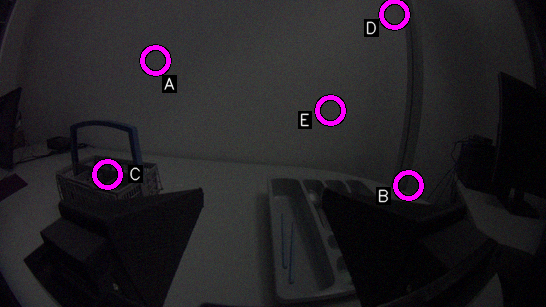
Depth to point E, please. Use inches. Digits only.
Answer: 30.8
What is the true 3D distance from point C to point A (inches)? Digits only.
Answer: 24.5
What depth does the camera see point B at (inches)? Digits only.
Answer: 33.9
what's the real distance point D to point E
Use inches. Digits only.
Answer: 26.8
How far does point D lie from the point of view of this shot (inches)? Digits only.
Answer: 26.5
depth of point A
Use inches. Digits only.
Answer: 28.0
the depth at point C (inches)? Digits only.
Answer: 12.0
